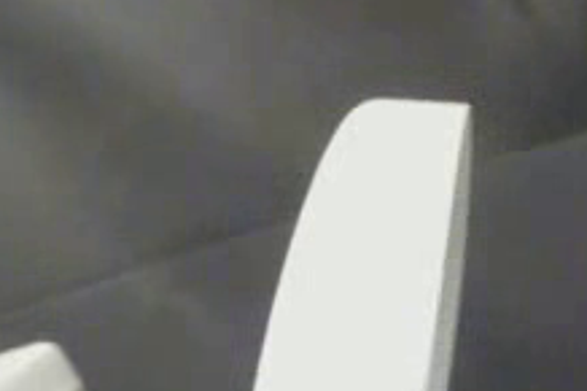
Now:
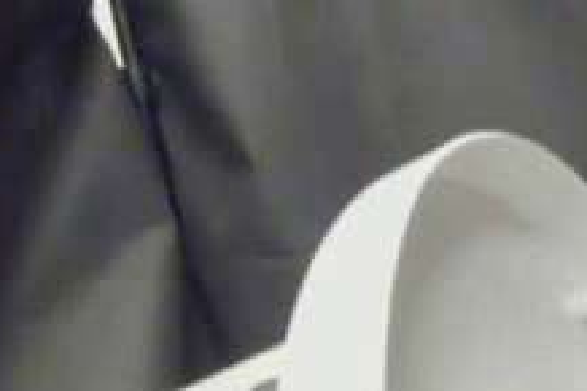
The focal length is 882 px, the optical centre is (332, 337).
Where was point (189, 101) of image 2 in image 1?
out of view
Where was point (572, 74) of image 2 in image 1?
[77, 140]
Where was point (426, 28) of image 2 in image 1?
out of view
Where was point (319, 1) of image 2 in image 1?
out of view
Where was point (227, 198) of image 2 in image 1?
out of view
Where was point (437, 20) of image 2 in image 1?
out of view
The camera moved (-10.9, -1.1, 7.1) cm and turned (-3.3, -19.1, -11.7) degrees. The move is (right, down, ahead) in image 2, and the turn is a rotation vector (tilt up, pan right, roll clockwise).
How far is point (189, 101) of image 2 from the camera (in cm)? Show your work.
Same point in image 1: out of view, so can't triangulate
Estimated depth ≈ 64.0 cm
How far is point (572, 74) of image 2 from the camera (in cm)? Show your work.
Same point in image 1: (77, 140)
Lens distortion: too large to triangulate
Estimated depth ≈ 60.3 cm
